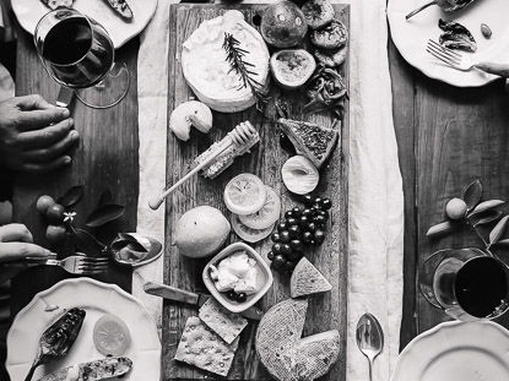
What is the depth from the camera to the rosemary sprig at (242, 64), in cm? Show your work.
Edge pixels: (225, 33), (261, 103)
Actual span across the line of sight ≈ 15.3 cm
Span in the image = √((261 − 225)² + (103 − 33)²) = 79 px
Focal length ≈ 700 px
Distance = focal length × actual span ÷ span in the image = 700 × 15.3 ÷ 79 = 135.6 cm
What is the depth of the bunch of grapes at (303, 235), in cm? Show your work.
Edge pixels: (269, 259), (330, 201)
Actual span across the line of sight ≈ 16.2 cm
Span in the image = √((330 − 269)² + (259 − 201)²) = 84 px
Distance = focal length × actual span ÷ span in the image = 700 × 16.2 ÷ 84 = 135.0 cm
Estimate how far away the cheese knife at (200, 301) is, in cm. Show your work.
Edge pixels: (144, 288), (261, 316)
Actual span across the line of sight ≈ 23.2 cm
Span in the image = √((261 − 144)² + (316 − 288)²) = 120 px
Distance = focal length × actual span ÷ span in the image = 700 × 23.2 ÷ 120 = 135.3 cm
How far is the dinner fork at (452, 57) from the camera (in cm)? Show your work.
Edge pixels: (426, 45), (477, 68)
Actual span across the line of sight ≈ 11.0 cm
Span in the image = √((477 − 426)² + (68 − 45)²) = 56 px
Distance = focal length × actual span ÷ span in the image = 700 × 11.0 ÷ 56 = 137.5 cm
